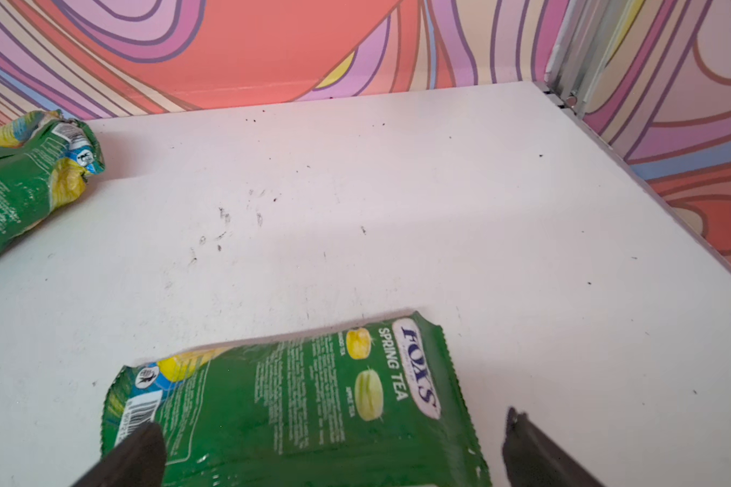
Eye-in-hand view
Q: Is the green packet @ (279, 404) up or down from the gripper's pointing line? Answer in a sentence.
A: For pointing at the green packet @ (279, 404), the required vertical shift in the gripper's own frame is down.
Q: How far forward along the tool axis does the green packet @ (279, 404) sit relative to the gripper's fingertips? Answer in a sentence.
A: The forward distance from the fingertips along the approach axis to the green packet @ (279, 404) is 0.038 meters.
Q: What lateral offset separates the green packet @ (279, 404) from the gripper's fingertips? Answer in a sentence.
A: Centering the tool tip on the green packet @ (279, 404) calls for a sideways translation of 0.022 meters to the left.
